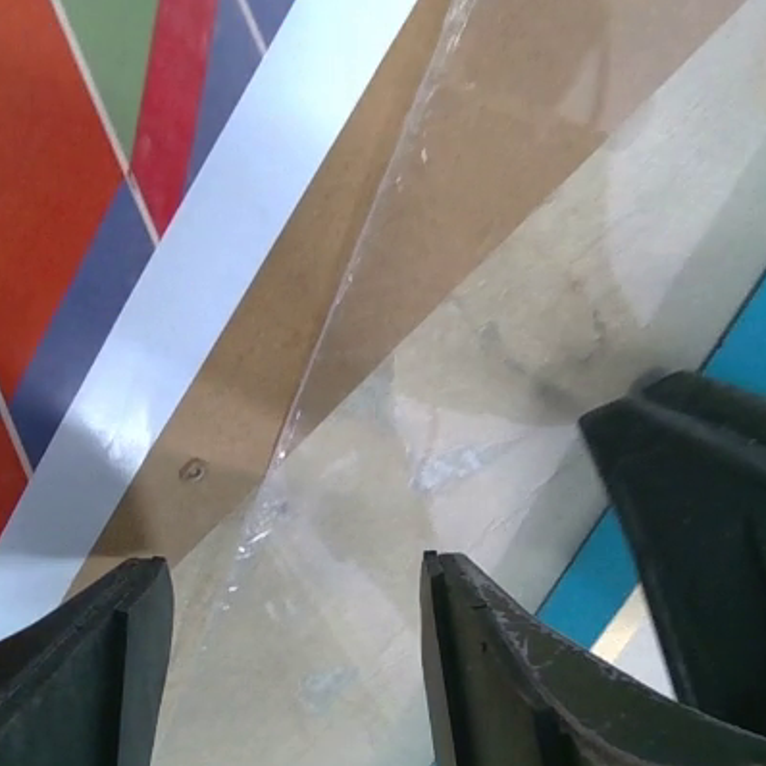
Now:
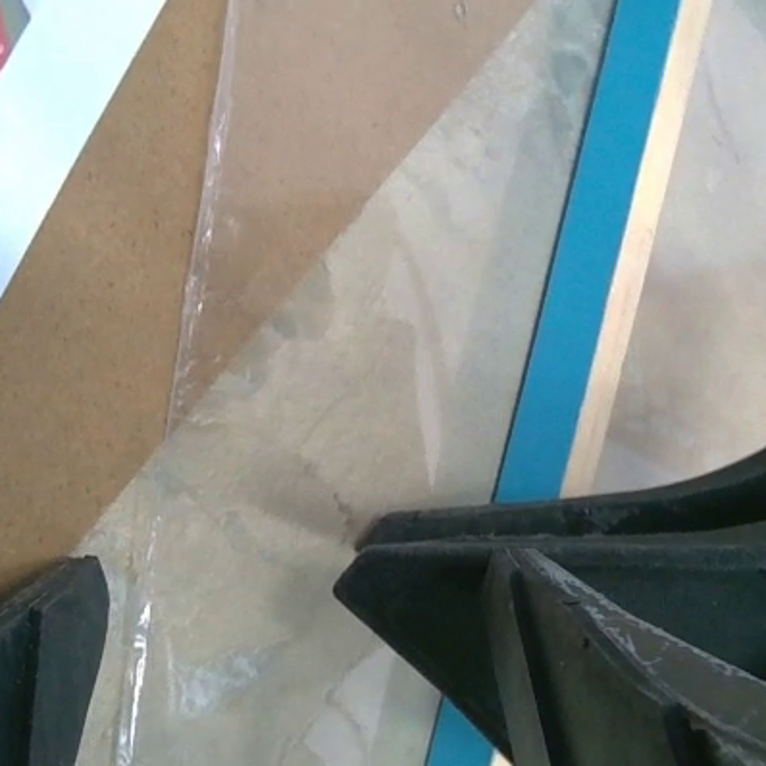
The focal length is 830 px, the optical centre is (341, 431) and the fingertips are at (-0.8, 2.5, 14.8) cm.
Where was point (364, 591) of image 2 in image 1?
[604, 435]
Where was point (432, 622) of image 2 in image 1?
[655, 490]
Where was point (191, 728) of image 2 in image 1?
[412, 505]
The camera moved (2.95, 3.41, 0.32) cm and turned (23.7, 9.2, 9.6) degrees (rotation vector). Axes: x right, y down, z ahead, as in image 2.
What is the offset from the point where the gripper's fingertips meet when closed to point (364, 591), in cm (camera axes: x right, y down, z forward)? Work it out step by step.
Match in image 1: (604, 435)
Lens distortion: small
Corrected for the turn = (604, 435) rotated by (-23.7, -9.2, -9.6) degrees = (504, 755)
Parallax in y = 755 − 591 = 164 px
Pixels from centre = 755 − 431 = 324 px
Depth = (focal length × move down − pixels from centre × move ahead) / parallax = (830 × 3.41 − 324 × 0.32) / 164 = (2830.3 − 103.68) / 164 = 2726.62 / 164 = 16.6 cm
Right of the camera = (x − centre x) × depth / focal length = (364 − 341) × 16.6 / 830 = 0.5 cm
Down from the camera = (y − centre y) × depth / focal length = (591 − 431) × 16.6 / 830 = 3.2 cm
From the fingertips = (right, down, depth) − fingertips = (0.5, 3.2, 16.6) − (-0.8, 2.5, 14.8) = (1.3, 0.7, 1.8) cm
Between the fingers? maybe
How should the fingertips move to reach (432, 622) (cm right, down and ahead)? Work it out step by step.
Match in image 1: (655, 490)
Lens distortion: small
Corrected for the turn = (655, 490) rotated by (-23.7, -9.2, -9.6) degrees = (570, 805)
Parallax in y = 805 − 622 = 183 px
Pixels from centre = 805 − 431 = 374 px
Depth = (focal length × move down − pixels from centre × move ahead) / parallax = (830 × 3.41 − 374 × 0.32) / 183 = (2830.3 − 119.68) / 183 = 2710.62 / 183 = 14.8 cm
Right of the camera = (x − centre x) × depth / focal length = (432 − 341) × 14.8 / 830 = 1.6 cm
Down from the camera = (y − centre y) × depth / focal length = (622 − 431) × 14.8 / 830 = 3.4 cm
From the fingertips = (right, down, depth) − fingertips = (1.6, 3.4, 14.8) − (-0.8, 2.5, 14.8) = (2.4, 0.9, 0.0) cm
Between the fingers? maybe
